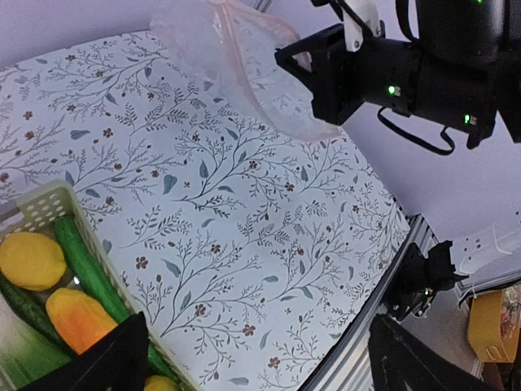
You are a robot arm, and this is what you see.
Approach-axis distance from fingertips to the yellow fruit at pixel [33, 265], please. Estimated 9.5 centimetres.
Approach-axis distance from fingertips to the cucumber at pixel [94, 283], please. Estimated 12.7 centimetres.
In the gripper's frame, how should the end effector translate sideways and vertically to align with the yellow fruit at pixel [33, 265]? You'd move 22.7 centimetres to the left and 7.0 centimetres down.
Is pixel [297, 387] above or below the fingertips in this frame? Pixel [297, 387] appears below the fingertips in the frame.
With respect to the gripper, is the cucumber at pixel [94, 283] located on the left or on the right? I'd say left.
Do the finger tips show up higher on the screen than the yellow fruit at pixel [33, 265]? No.
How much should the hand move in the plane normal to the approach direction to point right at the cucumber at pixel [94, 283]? In the gripper's own frame, pointing the fingers straight at the cucumber at pixel [94, 283] calls for a shift of 18.1 centimetres to the left and 11.5 centimetres down.
